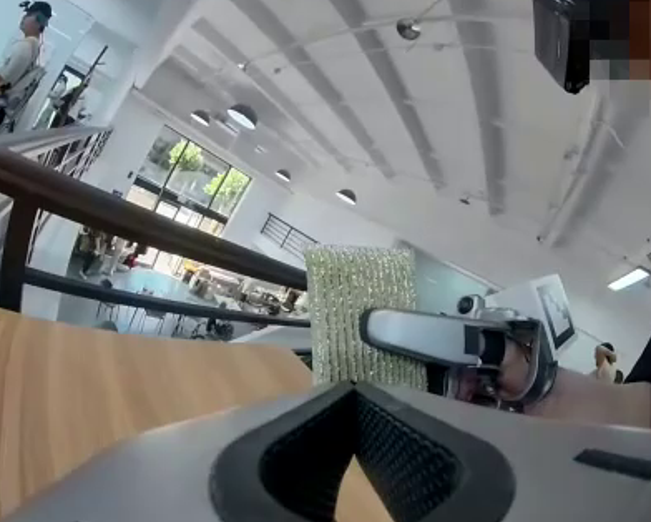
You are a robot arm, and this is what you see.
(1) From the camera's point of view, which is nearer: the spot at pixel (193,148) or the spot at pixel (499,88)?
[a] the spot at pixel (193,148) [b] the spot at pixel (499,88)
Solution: b
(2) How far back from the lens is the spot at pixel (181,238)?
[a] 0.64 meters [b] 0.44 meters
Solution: a
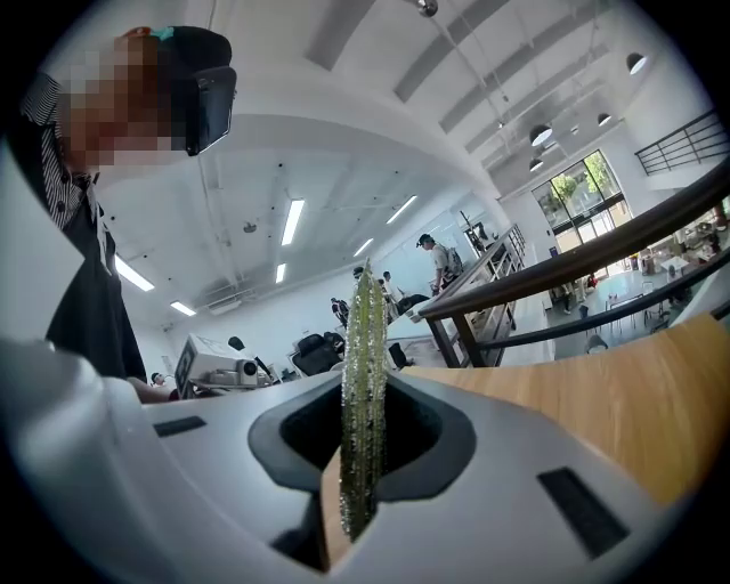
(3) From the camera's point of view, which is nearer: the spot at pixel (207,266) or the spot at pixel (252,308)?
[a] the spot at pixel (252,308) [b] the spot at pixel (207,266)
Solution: b
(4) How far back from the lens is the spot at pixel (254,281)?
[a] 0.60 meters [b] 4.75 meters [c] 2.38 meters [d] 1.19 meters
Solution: b
